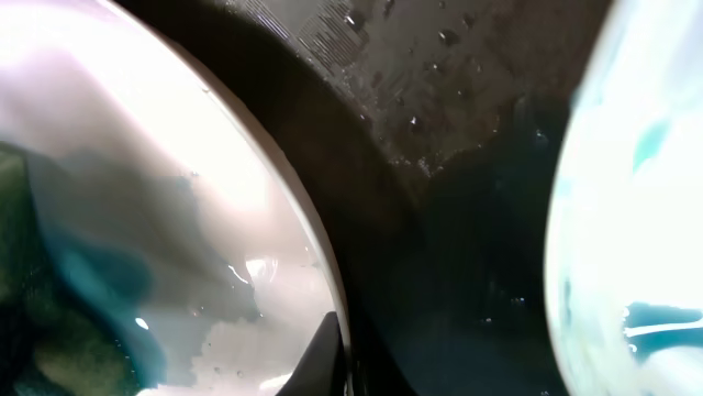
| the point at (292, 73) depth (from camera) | 8 cm. |
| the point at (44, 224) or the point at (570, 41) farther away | The point at (44, 224). |
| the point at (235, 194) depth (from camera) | 9 cm. |
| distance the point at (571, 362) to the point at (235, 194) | 9 cm. |
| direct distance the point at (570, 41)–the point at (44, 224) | 15 cm. |
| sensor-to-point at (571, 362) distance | 8 cm. |
